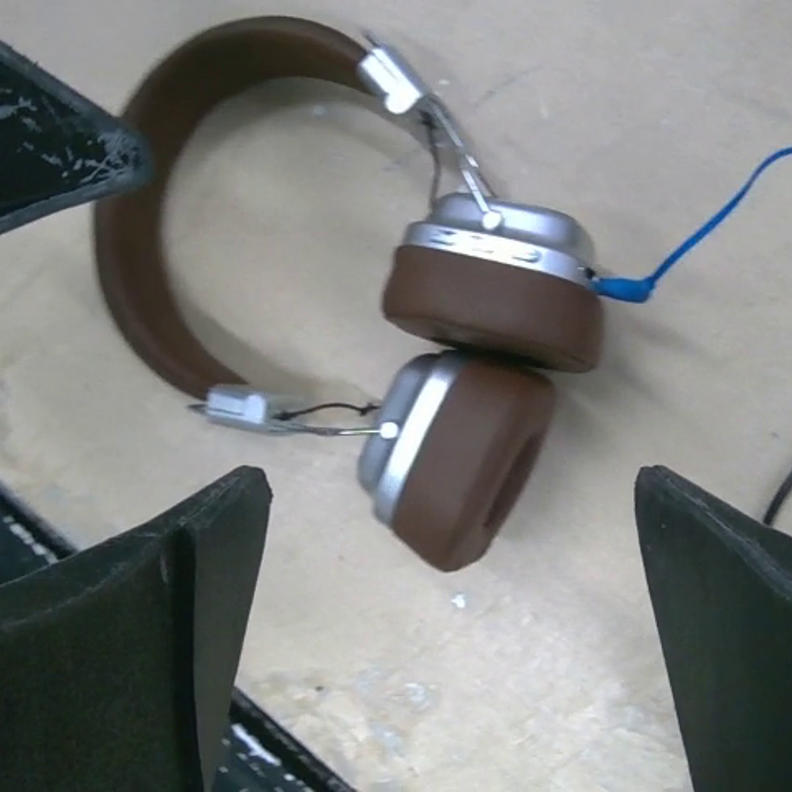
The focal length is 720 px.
**Question:** How much distance separates the camera from the brown headband near (248, 53)? Round it.
**Answer:** 28cm

**Question:** How far in front of the tool tip does the brown headphones near (487, 292) sit along the gripper's axis, ignoring sideways offset? Round it.
**Answer:** 8cm

**Question:** On which side, left or right, of the fingers is the brown headband near (248, 53)?
**Answer:** Left

**Question:** left or right of the gripper, the brown headphones near (487, 292)?
**Answer:** Right

